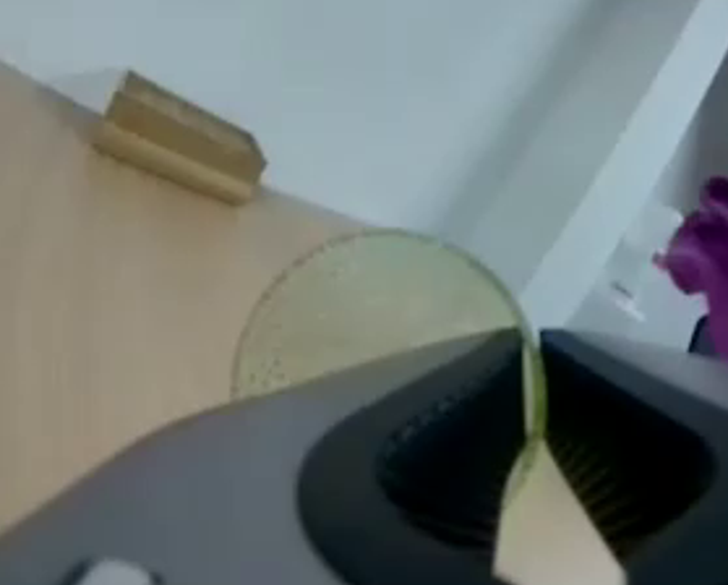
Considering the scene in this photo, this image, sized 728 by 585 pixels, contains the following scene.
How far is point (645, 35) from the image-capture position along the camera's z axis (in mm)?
705

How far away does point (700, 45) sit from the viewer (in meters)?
0.702

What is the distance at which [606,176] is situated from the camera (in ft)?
2.780

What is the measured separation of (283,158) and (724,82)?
2.469 meters

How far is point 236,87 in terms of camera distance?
0.598 metres

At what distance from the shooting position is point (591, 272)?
1.139m

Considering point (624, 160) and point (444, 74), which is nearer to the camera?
point (444, 74)

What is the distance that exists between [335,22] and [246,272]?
1.404 ft

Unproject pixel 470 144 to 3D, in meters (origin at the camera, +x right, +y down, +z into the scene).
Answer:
(0.250, -0.351, 0.892)

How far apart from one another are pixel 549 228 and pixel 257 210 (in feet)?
2.273

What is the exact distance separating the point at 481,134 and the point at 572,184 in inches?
10.83

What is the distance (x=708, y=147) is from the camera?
1811 millimetres

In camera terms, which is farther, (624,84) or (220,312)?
(624,84)

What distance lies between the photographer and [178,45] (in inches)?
20.34

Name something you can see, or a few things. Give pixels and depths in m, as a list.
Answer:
- mug (348, 306): 0.139 m

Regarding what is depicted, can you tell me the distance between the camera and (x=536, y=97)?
876mm

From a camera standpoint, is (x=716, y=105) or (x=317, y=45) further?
(x=716, y=105)

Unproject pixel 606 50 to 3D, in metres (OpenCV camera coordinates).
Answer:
(0.651, -0.642, 0.793)
